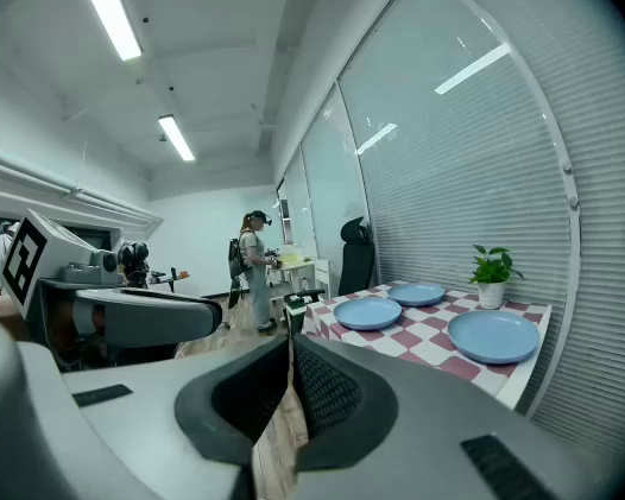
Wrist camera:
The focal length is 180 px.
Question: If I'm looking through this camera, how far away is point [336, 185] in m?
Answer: ~1.61 m.

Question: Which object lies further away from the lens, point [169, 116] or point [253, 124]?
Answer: Point [253, 124].

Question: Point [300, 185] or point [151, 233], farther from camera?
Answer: Point [151, 233].

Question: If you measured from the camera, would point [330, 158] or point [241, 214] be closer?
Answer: Point [330, 158].

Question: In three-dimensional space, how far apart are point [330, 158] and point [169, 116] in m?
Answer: ~2.05 m.

